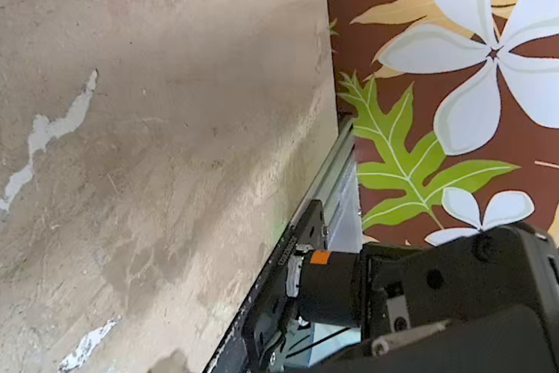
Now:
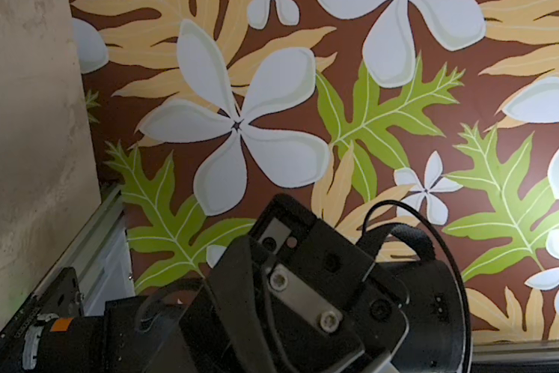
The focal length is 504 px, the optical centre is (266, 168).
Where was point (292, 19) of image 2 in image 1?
out of view
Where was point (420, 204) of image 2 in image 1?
out of view
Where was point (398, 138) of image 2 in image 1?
out of view
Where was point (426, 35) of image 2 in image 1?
out of view
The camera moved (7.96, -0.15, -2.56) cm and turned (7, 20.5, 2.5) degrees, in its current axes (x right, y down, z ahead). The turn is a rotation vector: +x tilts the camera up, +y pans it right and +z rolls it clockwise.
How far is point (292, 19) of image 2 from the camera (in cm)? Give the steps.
In image 1: out of view, so can't triangulate
Depth ≈ 66.5 cm
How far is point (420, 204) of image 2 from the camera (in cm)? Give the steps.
In image 1: out of view, so can't triangulate
Depth ≈ 73.3 cm
